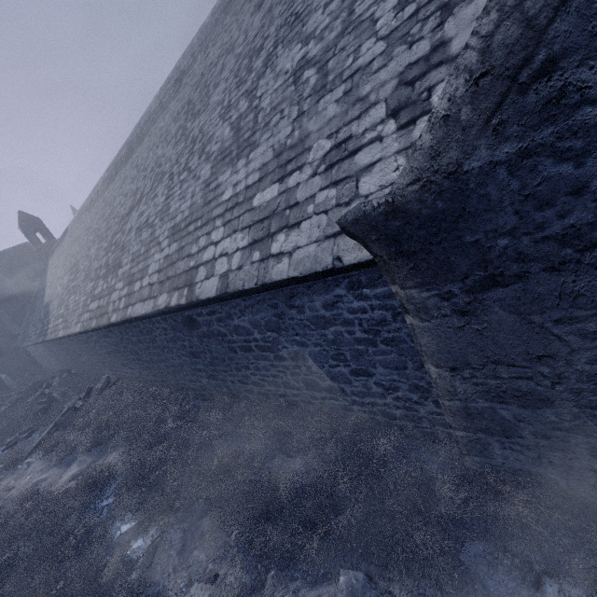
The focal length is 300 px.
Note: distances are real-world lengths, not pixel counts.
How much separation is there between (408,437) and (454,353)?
1.93 metres

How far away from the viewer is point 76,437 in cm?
954

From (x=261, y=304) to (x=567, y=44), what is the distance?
3.62 m

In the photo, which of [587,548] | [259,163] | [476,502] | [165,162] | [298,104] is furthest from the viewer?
[165,162]

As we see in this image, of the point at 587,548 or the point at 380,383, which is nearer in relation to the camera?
the point at 587,548

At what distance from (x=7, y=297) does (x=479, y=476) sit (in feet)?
126

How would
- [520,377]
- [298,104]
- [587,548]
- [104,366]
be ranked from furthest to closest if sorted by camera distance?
[104,366]
[298,104]
[587,548]
[520,377]

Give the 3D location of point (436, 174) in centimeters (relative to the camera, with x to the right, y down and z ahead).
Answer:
(85, -76, 184)

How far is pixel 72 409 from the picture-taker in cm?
1099

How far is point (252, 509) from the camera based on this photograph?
3.90m

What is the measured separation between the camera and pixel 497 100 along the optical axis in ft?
5.06

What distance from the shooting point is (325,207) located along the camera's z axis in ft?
10.7

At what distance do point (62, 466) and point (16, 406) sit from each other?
42.2 feet

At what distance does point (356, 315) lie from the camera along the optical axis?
11.2ft

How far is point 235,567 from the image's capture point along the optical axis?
3.64m

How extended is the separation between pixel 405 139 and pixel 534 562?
384 cm

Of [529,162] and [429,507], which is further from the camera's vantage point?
[429,507]

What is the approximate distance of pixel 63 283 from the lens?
16609 mm

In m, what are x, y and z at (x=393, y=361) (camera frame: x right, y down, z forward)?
(1.11, 0.74, 3.50)

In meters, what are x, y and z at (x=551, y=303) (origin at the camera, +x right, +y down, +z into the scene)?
(1.64, 0.03, 1.93)

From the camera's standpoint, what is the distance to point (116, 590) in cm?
418

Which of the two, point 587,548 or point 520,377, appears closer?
point 520,377

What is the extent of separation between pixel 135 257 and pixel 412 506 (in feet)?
26.1
